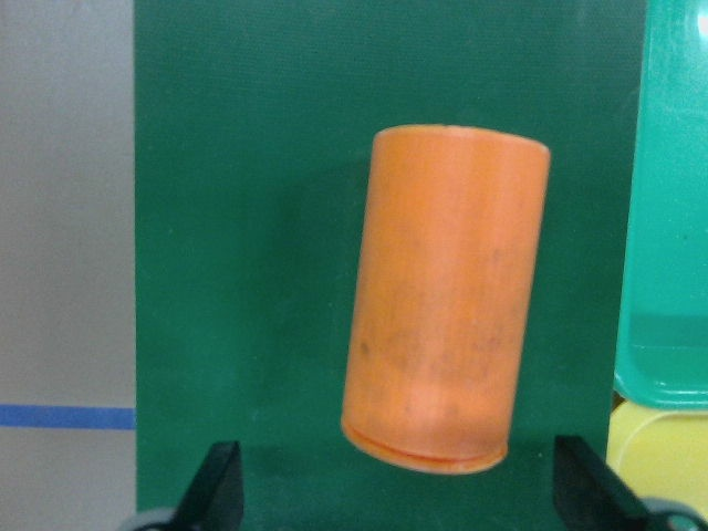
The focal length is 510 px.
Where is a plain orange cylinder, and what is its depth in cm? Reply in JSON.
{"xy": [456, 196], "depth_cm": 12.1}
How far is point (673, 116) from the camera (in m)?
0.22
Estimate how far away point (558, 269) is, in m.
0.16
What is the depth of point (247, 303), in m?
0.15
